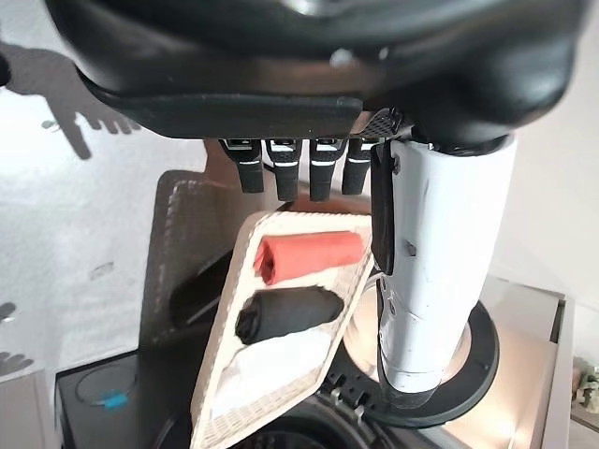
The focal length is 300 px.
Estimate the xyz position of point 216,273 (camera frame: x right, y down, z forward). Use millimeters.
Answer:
(-227, 132, 748)

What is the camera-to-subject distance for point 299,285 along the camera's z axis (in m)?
0.512

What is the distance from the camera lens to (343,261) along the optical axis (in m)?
0.507

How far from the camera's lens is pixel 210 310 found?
2.420 ft

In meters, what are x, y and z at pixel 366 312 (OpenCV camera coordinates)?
(0.138, 0.220, 0.719)

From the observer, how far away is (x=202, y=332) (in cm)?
72.4

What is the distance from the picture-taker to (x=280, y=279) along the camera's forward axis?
40.7 cm

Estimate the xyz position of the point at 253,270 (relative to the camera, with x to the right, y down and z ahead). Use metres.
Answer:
(-0.075, 0.069, 0.410)

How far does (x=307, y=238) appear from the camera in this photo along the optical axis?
0.445 metres

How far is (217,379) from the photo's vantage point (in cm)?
41.2

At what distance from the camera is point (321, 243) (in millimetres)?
463

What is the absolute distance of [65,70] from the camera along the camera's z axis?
0.470 metres
